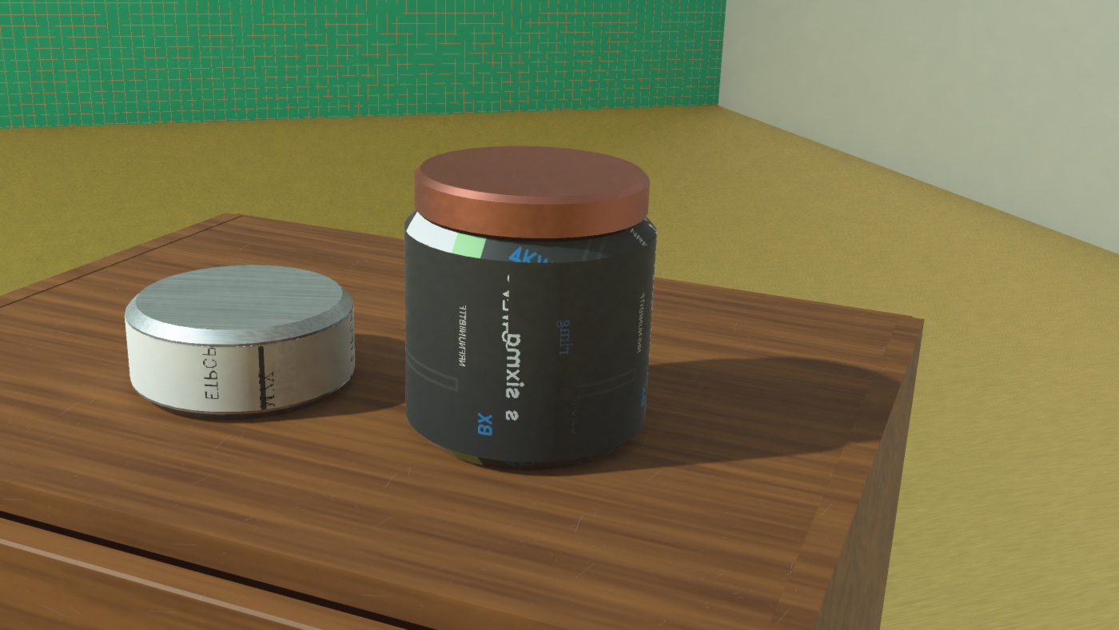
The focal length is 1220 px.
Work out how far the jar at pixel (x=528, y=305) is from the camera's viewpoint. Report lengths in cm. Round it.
39
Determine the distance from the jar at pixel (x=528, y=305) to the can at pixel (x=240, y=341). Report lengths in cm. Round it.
11
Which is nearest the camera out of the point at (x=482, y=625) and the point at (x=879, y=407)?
point at (x=482, y=625)
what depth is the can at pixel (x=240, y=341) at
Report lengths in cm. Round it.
43
